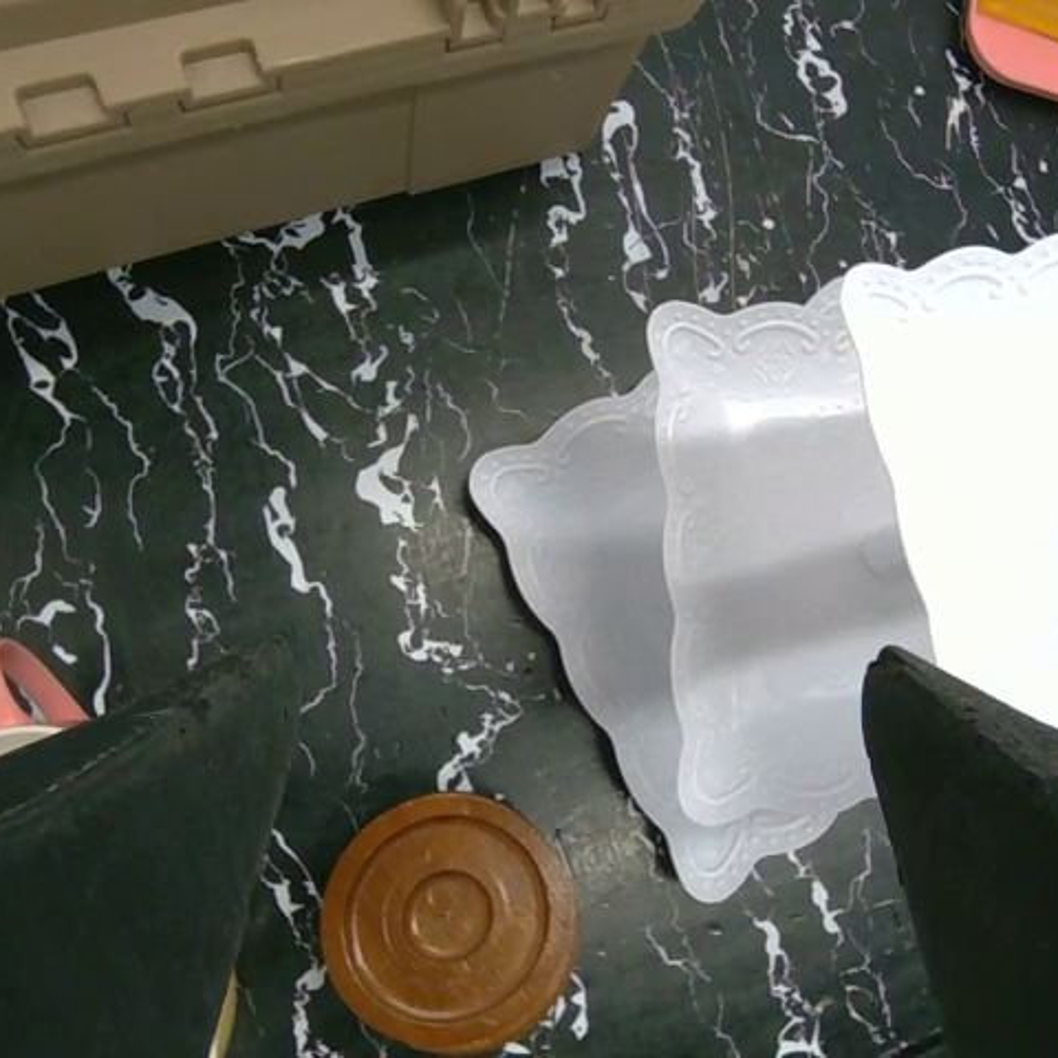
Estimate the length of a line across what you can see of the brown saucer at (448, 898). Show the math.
Actual span: about 12.1 cm
Edge pixels: (335, 866), (568, 982)
Apparent span = sqrt((568 - 335)^2 + (982 - 866)^2) = 260 px
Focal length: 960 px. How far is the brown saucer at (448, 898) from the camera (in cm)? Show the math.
Distance = focal length * actual span / apparent span = 960 * 12.1 / 260 = 44.7 cm
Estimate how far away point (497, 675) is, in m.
0.475
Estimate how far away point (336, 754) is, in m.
0.455
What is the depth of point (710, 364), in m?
0.352
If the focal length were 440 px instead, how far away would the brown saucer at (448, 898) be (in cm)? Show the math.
Distance = focal length * actual span / apparent span = 440 * 12.1 / 260 = 20.5 cm
